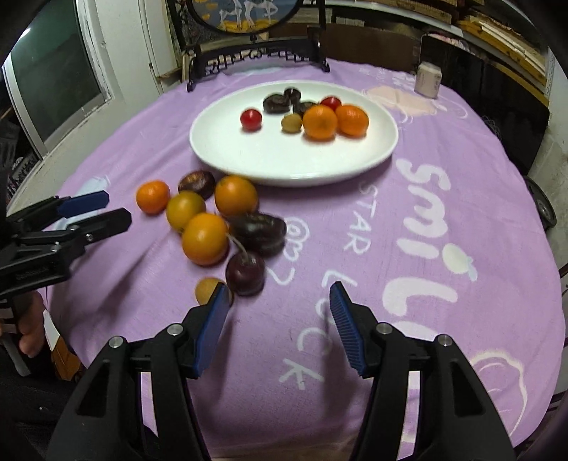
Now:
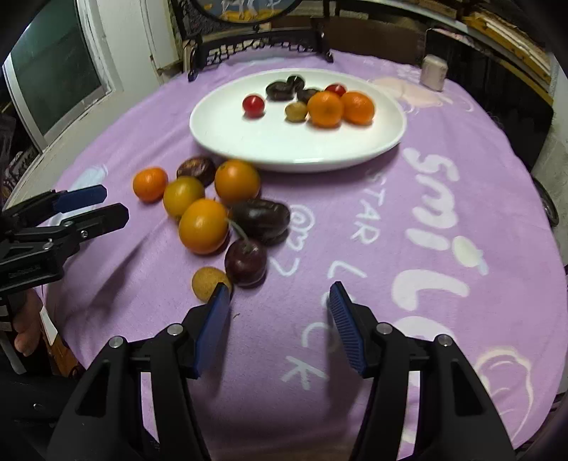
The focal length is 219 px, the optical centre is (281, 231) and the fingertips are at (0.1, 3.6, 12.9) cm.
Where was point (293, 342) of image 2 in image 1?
[290, 346]
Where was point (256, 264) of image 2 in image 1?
[255, 274]
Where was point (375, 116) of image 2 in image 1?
[369, 128]
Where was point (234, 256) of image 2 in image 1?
[234, 267]
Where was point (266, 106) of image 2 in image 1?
[263, 119]
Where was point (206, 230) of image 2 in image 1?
[207, 243]
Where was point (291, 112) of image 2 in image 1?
[288, 126]
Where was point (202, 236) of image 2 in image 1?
[204, 248]
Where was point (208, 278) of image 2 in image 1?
[210, 287]
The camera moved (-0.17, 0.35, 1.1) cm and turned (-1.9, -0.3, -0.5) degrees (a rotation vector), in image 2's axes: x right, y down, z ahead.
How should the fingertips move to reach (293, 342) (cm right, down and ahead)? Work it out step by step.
Match in image 1: (290, 346)
Lens distortion: too large to triangulate
Depth by eye ≈ 11.9 cm
Right of the camera ≈ 0.7 cm
Down from the camera ≈ 6.7 cm
From the fingertips = (right, down, depth) − fingertips = (0.7, 6.7, 11.9) − (0.1, 3.6, 12.9) = (0.6, 3.1, -1.0) cm
Is that point where the fingertips would close? no
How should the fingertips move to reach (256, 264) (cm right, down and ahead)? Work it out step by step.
Match in image 1: (255, 274)
Lens distortion: small
Without the rotation = (255, 274) rotated by (1.9, 0.3, 0.5) degrees = (256, 266)
Disparity in y = 266 − 264 = 2 px, too small to triangulate
Depth by eye ≈ 13.0 cm
Right of the camera = (x − centre x) × depth / focal length = (256 − 281) × 13.0 / 219 = -1.5 cm
Down from the camera = (y − centre y) × depth / focal length = (264 − 231) × 13.0 / 219 = 2.0 cm
From the fingertips = (right, down, depth) − fingertips = (-1.5, 2.0, 13.0) − (0.1, 3.6, 12.9) = (-1.6, -1.6, 0.1) cm
Is that point where the fingertips would close? maybe
